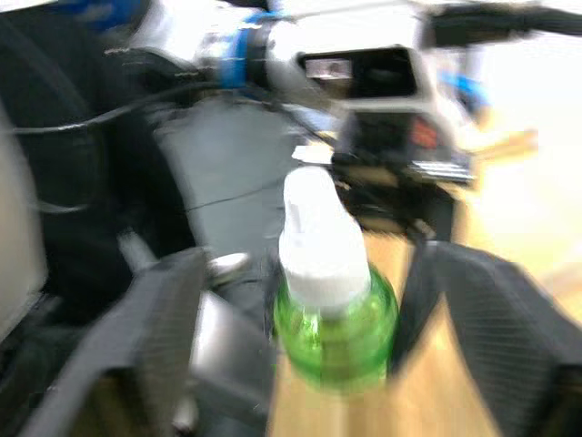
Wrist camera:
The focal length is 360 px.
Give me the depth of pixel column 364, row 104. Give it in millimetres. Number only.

152

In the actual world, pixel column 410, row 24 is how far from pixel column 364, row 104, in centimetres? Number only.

3.6

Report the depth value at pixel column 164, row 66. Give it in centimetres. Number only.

24.9

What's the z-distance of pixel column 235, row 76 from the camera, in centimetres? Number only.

23.8

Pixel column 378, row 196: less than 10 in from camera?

yes

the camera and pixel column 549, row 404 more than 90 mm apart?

no

